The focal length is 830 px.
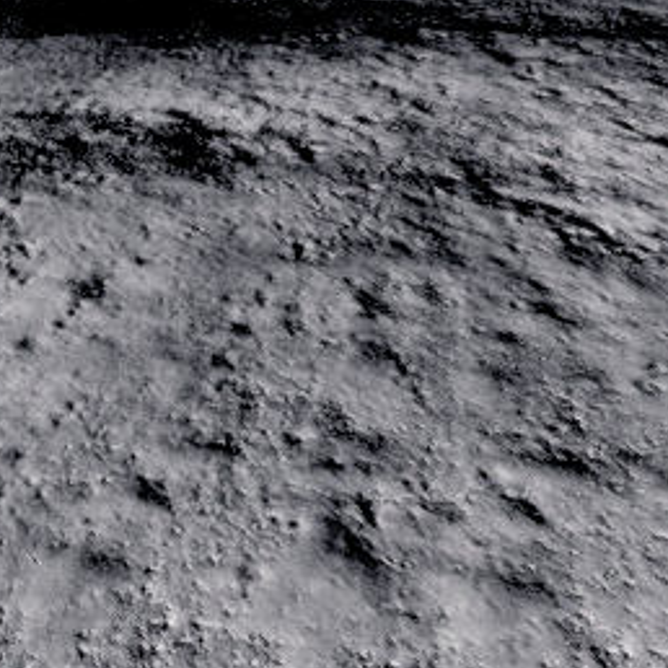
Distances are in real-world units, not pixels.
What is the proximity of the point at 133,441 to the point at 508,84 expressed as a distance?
21.4 metres

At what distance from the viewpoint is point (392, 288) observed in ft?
46.8

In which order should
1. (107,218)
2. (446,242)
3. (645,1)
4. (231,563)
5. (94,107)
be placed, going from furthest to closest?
(645,1) > (94,107) > (107,218) > (446,242) > (231,563)

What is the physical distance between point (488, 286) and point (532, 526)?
6.31 meters

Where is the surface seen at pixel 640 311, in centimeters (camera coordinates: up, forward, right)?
(34, 1302, 501)

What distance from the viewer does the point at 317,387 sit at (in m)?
11.4

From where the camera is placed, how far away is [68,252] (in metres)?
16.6

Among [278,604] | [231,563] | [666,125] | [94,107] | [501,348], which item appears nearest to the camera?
[278,604]

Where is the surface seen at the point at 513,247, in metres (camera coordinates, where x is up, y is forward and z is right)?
(1.63, 15.66, 3.49)

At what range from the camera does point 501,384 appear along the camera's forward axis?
11241 mm

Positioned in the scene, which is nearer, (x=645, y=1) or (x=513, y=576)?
(x=513, y=576)

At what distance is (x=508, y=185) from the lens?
62.0 feet

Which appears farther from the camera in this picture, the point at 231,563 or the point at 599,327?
the point at 599,327

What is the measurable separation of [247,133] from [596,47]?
15336 mm

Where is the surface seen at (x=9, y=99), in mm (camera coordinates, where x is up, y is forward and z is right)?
(8489, 32356, -11710)

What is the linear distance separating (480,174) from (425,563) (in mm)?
13260

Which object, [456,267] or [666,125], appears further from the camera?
[666,125]

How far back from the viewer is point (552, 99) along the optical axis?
25.6 m

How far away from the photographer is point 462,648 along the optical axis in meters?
7.16

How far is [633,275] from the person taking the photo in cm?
1428

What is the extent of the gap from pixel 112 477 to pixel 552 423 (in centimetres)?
537

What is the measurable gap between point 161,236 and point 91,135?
1001cm

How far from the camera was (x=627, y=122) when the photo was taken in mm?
23137
